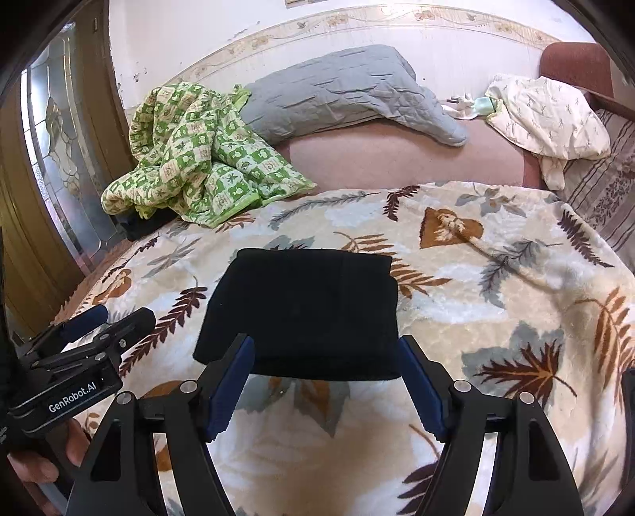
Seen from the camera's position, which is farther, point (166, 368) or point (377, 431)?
point (166, 368)

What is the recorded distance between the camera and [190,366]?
0.246 metres

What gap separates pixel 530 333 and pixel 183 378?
400 millimetres

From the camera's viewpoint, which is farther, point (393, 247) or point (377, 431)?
point (393, 247)

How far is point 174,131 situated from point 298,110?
12.23 inches

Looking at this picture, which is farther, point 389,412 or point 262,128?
point 262,128

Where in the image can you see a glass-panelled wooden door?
[60, 158]

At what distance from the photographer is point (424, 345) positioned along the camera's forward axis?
22.4 centimetres

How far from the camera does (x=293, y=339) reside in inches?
8.40

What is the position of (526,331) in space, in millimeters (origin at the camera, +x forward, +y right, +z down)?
(198, 227, 65)

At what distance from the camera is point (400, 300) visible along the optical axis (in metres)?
0.273

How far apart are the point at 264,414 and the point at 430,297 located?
21.9 cm

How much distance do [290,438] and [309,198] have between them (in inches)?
19.54

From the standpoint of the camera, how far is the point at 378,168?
0.543m

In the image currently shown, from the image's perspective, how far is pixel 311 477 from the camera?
0.145 meters

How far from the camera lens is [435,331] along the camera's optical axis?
23.4cm

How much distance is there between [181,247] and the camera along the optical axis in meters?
0.488

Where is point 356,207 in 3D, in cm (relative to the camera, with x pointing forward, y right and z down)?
(46.8, 6.4, -13.0)
